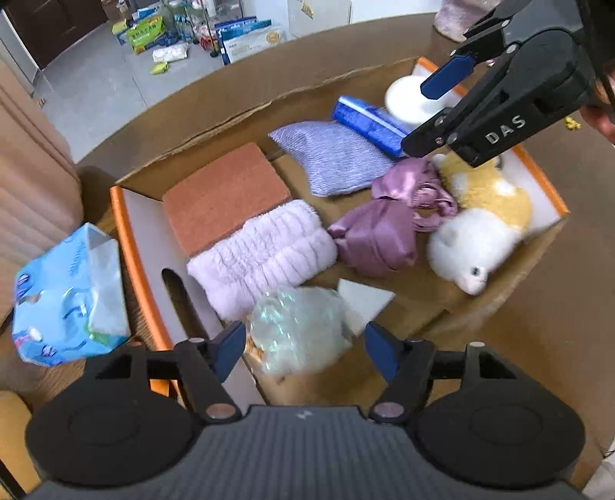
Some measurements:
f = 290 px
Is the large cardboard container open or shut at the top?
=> Open
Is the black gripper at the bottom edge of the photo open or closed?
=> Open
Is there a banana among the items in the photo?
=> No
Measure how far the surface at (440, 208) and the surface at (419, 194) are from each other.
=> About 28 millimeters
